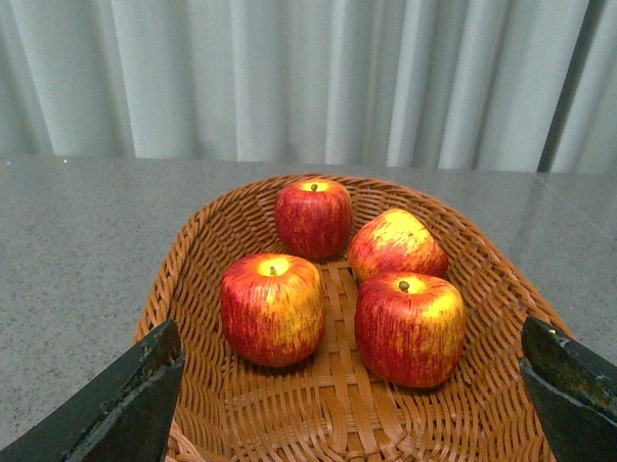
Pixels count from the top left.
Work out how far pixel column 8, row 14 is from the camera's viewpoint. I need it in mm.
Pixel column 8, row 14 sits about 587 millimetres away.
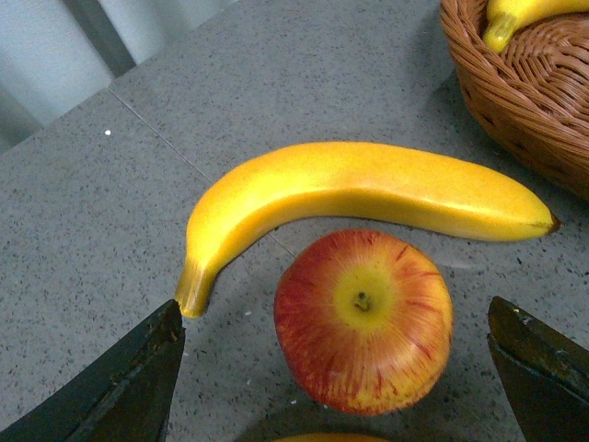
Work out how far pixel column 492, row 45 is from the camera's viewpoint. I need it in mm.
Pixel column 492, row 45 sits about 216 millimetres away.
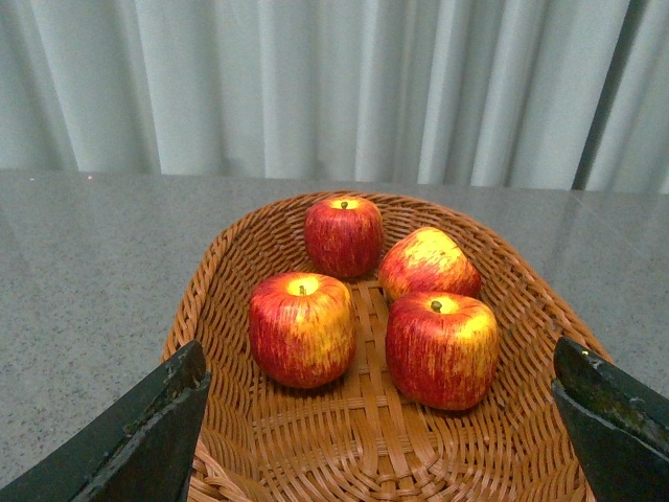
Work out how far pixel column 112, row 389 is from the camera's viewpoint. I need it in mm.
Pixel column 112, row 389 sits about 282 millimetres away.
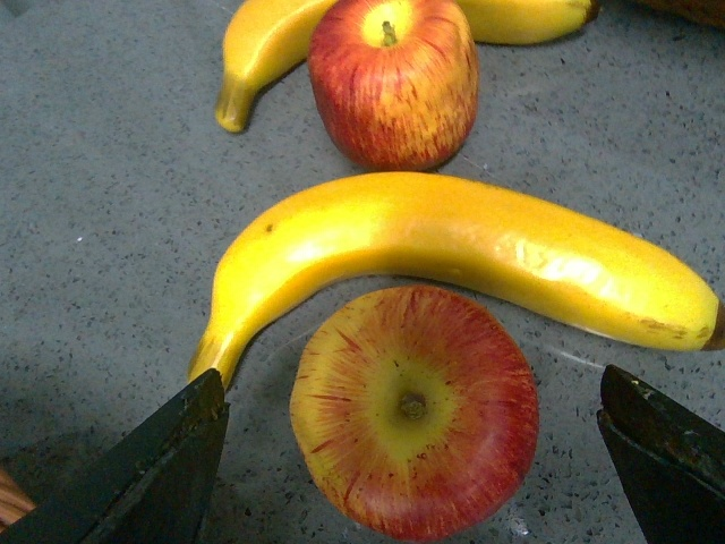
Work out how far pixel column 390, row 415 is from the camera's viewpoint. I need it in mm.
Pixel column 390, row 415 sits about 115 millimetres away.
